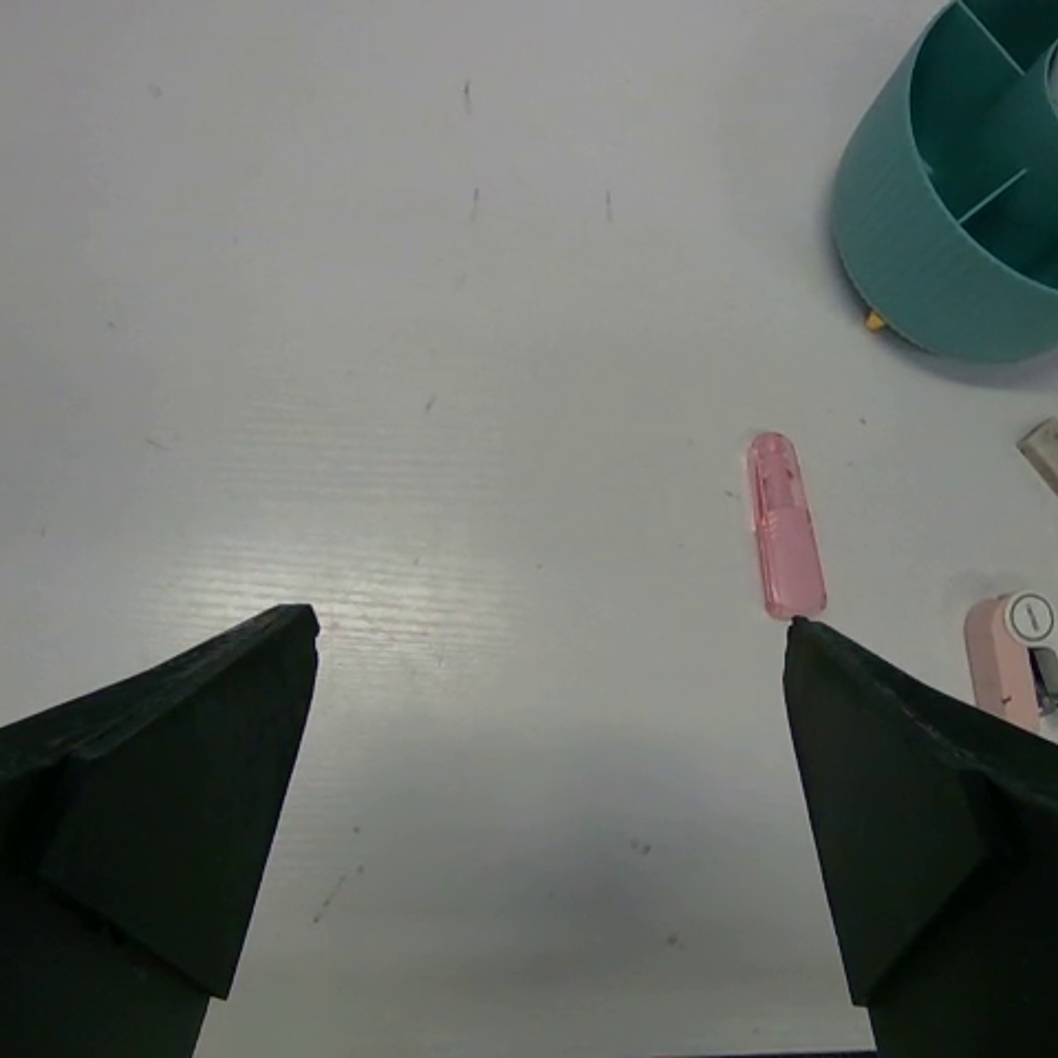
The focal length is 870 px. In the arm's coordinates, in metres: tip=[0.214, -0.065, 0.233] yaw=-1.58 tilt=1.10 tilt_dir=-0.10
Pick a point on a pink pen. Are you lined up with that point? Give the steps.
Pink pen: at (792, 578)
Going straight down, the gripper lands at: (478, 685)
Gap right in the picture ≈ 0.136 m
Gap up in the picture ≈ 0.047 m
Picture right, in the arm's axes = (cos(yaw), sin(yaw)) = (cos(-1.58), sin(-1.58)) = (-0.009, -1.000)
Picture up, in the arm's axes = (-sin(yaw), cos(yaw)) = (1.000, -0.009)
Move = gap right × picture right + gap up × picture up = 0.136 × (-0.009, -1.000) + 0.047 × (1.000, -0.009) = (0.046, -0.136) m
New position = tip + move = (0.214, -0.065) + (0.046, -0.136) = (0.260, -0.201) m
Distance to move = √(0.046² + (-0.136)²) = 0.144 m
Lined up (within 0.02 m)? 0.144 ≥ 0.02, so no
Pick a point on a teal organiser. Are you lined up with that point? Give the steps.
Teal organiser: at (999, 232)
Going straight down, the gripper lands at: (478, 685)
Gap right in the picture ≈ 0.216 m
Gap up in the picture ≈ 0.194 m
Picture right, in the arm's axes = (cos(yaw), sin(yaw)) = (cos(-1.58), sin(-1.58)) = (-0.009, -1.000)
Picture up, in the arm's axes = (-sin(yaw), cos(yaw)) = (1.000, -0.009)
Move = gap right × picture right + gap up × picture up = 0.216 × (-0.009, -1.000) + 0.194 × (1.000, -0.009) = (0.192, -0.218) m
New position = tip + move = (0.214, -0.065) + (0.192, -0.218) = (0.406, -0.283) m
Distance to move = √(0.192² + (-0.218)²) = 0.290 m
Lined up (within 0.02 m)? 0.290 ≥ 0.02, so no
